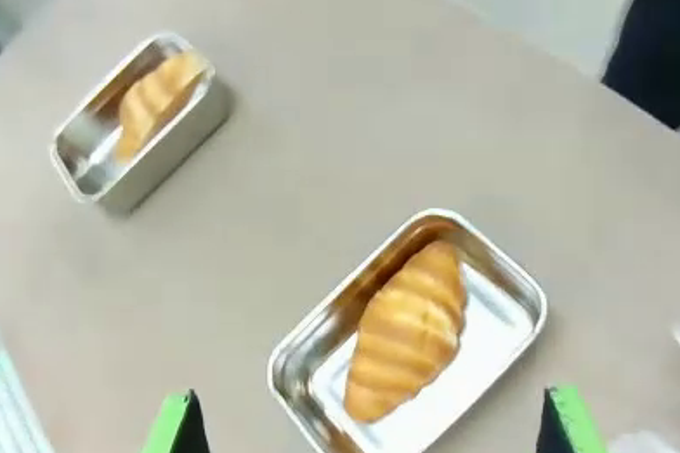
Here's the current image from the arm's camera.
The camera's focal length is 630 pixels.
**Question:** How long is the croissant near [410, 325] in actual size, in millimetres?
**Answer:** 119

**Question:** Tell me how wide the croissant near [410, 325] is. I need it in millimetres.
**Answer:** 71

